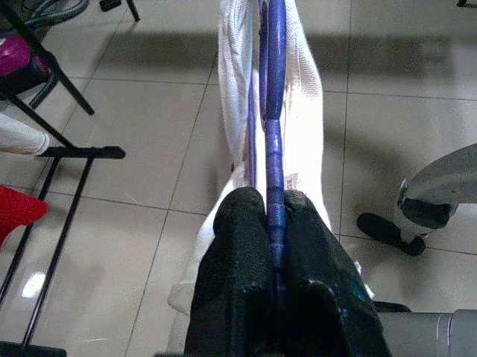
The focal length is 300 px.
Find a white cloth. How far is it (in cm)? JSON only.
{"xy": [19, 137], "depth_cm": 65.9}
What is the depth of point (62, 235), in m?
0.964
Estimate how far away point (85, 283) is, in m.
0.902
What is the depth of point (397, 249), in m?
0.858
